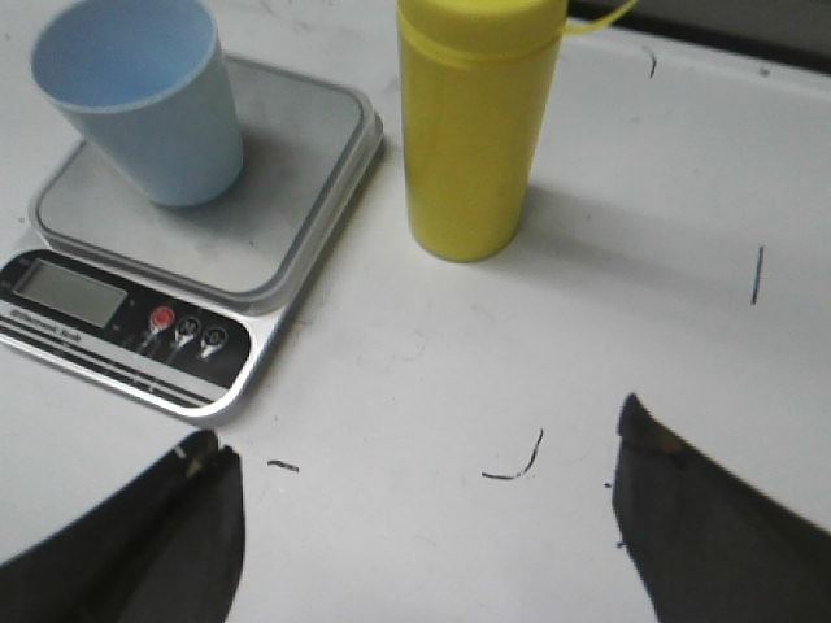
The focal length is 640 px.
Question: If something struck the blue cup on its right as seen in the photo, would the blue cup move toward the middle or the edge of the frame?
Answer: the edge

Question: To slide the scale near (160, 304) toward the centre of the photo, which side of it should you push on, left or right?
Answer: left

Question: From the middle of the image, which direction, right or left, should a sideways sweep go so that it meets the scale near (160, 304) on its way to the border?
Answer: left

